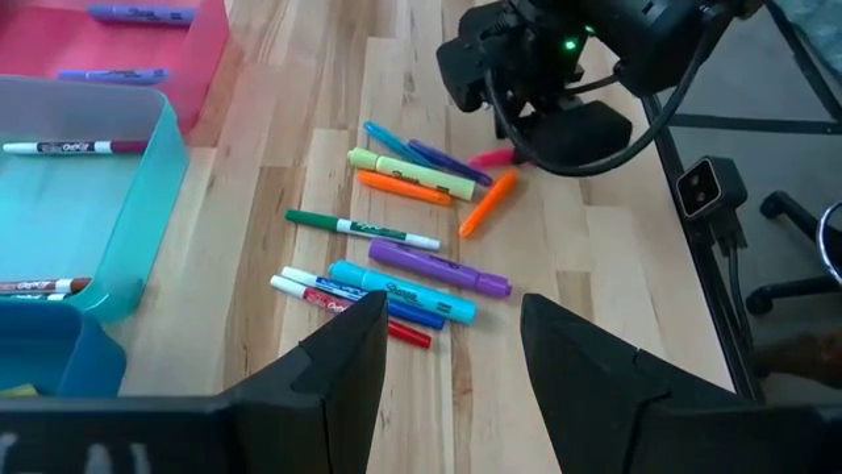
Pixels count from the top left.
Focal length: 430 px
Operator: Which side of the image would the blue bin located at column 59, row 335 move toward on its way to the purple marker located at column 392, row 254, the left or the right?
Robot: right
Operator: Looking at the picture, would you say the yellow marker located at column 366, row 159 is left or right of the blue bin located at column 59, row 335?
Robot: right
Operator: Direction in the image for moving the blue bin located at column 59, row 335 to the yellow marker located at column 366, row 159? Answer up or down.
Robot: up
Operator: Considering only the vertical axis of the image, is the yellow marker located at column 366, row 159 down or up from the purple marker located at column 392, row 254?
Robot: up
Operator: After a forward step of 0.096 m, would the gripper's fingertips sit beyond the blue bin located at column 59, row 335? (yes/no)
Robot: no
